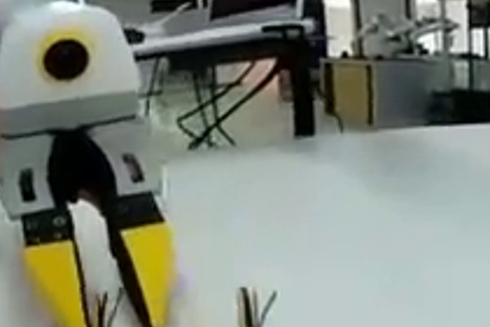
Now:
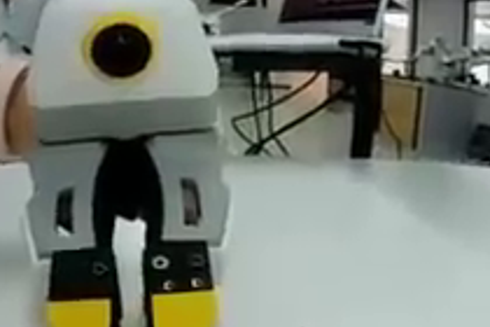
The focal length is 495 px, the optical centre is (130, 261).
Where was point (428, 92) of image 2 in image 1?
[377, 68]
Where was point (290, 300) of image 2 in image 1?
[232, 266]
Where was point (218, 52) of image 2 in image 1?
[150, 53]
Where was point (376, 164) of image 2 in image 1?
[319, 139]
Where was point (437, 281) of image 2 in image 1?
[376, 231]
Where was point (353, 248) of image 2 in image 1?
[293, 215]
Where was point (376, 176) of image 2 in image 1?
[319, 149]
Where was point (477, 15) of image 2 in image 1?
out of view
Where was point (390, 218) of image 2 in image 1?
[331, 184]
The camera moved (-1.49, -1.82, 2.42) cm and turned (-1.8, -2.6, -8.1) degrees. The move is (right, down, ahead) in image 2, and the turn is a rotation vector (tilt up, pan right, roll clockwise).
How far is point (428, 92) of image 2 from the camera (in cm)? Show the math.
In image 1: (377, 68)
Lens distortion: too large to triangulate
Estimated depth ≈ 416.6 cm
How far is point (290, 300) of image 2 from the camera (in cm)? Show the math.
In image 1: (232, 266)
Lens distortion: too large to triangulate
Estimated depth ≈ 26.5 cm
